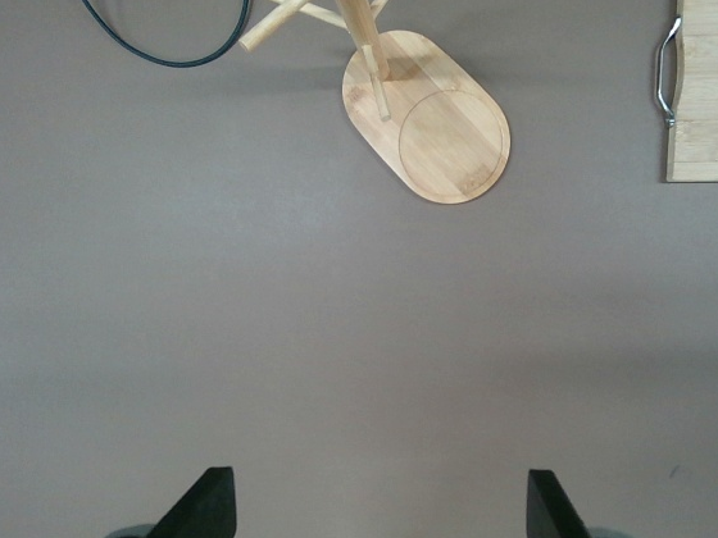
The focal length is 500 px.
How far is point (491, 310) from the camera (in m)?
0.610
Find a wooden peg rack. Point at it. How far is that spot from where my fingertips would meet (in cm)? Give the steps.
Where the fingertips would meet: at (380, 498), depth ~ 16.4 cm
Wooden peg rack: at (427, 113), depth ~ 57.2 cm
Ahead = object depth - fingertip depth = 57.2 - 16.4 = 40.8 cm
Right of the fingertips ~ 2.9 cm
Down from the fingertips ~ -29.0 cm
Straight-line distance = sqrt(ahead**2 + right**2 + down**2) = sqrt(40.8**2 + 2.9**2 + (-29.0)**2) = 50.1 cm
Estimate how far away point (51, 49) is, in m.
0.593
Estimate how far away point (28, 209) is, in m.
0.623
